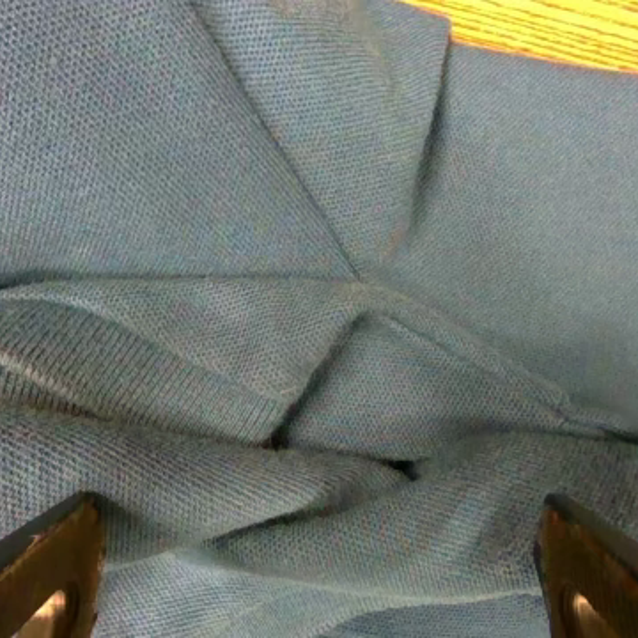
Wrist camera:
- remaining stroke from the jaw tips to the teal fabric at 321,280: 1.9 inches.
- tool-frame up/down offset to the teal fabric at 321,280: 0.9 inches up.
